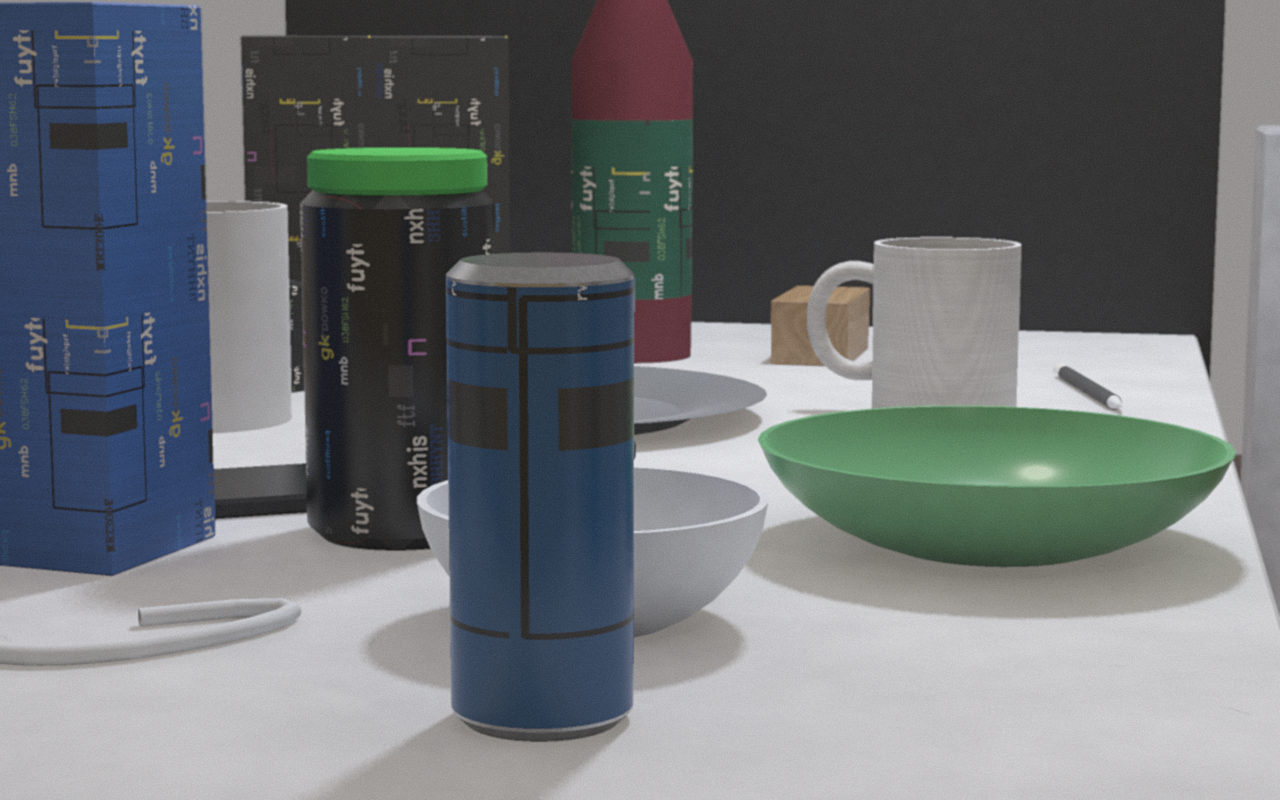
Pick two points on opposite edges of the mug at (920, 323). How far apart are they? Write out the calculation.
Actual size ≈ 11.4 cm
Edge pixels: (807, 323), (1018, 323)
Apparent size = 1018 - 807 = 211 px
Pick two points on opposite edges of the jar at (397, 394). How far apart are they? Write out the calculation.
Actual size ≈ 15.4 cm
Edge pixels: (397, 148), (397, 550)
Apparent size = 550 - 148 = 402 px
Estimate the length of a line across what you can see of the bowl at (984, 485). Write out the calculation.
Actual size ≈ 16.0 cm
Edge pixels: (780, 480), (1211, 492)
Apparent size = sqrt((1211 - 780)^2 + (492 - 480)^2) = 431 px
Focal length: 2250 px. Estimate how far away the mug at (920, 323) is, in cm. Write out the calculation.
Distance = focal length * actual size / apparent size = 2250 * 11.4 / 211 = 121.6 cm
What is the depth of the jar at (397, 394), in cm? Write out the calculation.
Distance = focal length * actual size / apparent size = 2250 * 15.4 / 402 = 86.2 cm
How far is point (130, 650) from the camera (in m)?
0.715
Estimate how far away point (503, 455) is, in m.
0.618
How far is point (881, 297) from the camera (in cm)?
117.9
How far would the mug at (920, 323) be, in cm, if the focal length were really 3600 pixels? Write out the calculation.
Distance = focal length * actual size / apparent size = 3600 * 11.4 / 211 = 194.5 cm
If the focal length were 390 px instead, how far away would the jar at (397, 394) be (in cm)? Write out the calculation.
Distance = focal length * actual size / apparent size = 390 * 15.4 / 402 = 14.9 cm
